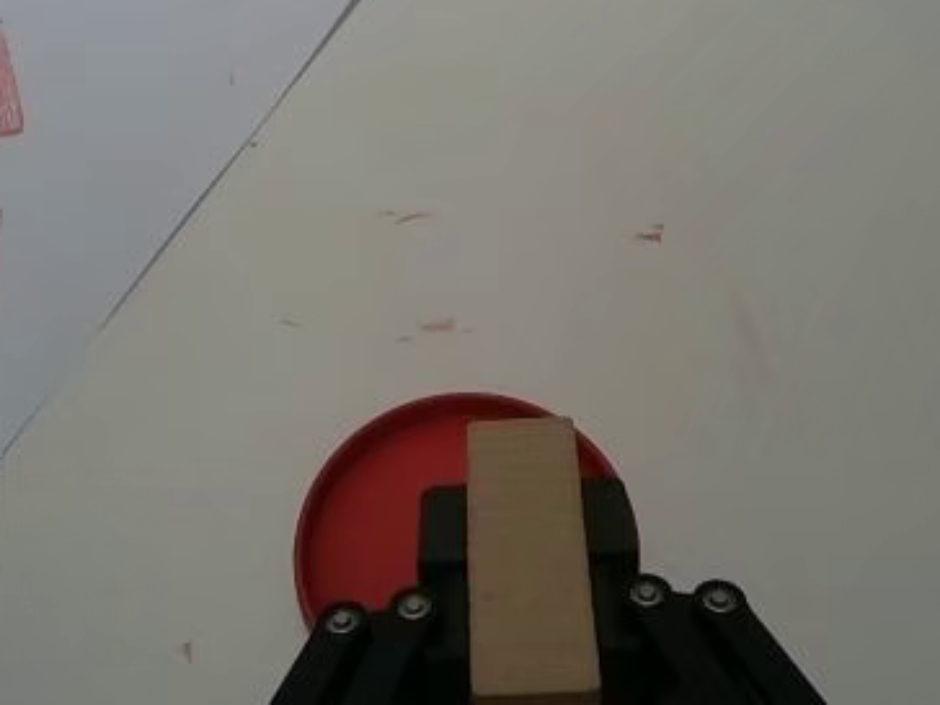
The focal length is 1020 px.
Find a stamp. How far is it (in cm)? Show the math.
Pixel: (525, 522)
Edge pixels: (469, 574), (587, 564)
Apparent span = √((587 − 469)² + (574 − 564)²) = 118 px
Real span ≈ 1.7 cm
Distance from the camera = focal length × real span ÷ apparent span = 1020 × 1.7 ÷ 118 = 14.7 cm
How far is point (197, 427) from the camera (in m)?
0.215
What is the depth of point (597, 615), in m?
0.144
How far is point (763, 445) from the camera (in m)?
0.217
